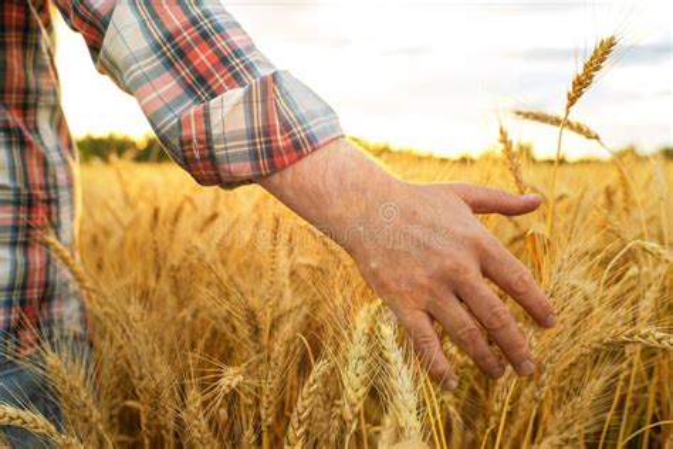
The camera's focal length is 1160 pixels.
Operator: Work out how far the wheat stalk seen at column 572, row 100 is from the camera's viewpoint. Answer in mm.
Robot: The wheat stalk seen at column 572, row 100 sits about 1073 mm away.
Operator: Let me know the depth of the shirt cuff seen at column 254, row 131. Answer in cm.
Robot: Roughly 97.6 cm.
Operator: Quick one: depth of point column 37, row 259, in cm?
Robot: It's about 119.3 cm away.
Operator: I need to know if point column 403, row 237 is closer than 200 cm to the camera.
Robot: yes
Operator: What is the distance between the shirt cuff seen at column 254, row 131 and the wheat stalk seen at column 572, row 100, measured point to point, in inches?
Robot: 12.0 in
